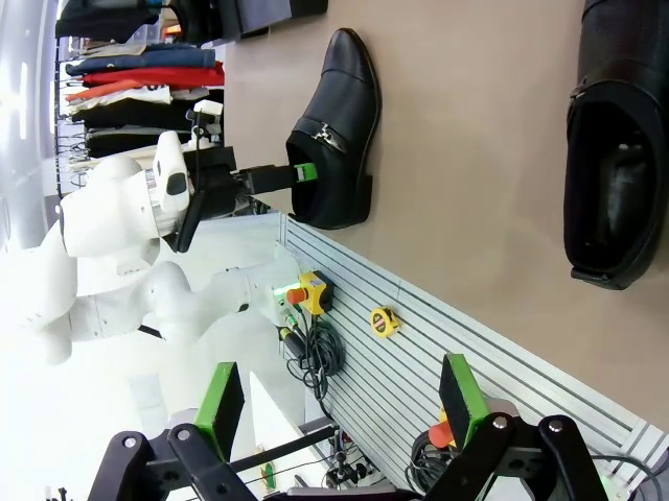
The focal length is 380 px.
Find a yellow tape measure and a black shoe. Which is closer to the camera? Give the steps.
Yellow tape measure: at (384, 323), depth ≈ 73.5 cm
Black shoe: at (330, 138), depth ≈ 45.1 cm
Depths: 45.1 < 73.5
Answer: black shoe
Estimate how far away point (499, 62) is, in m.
0.306
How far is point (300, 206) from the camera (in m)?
0.519
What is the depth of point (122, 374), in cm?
151.0
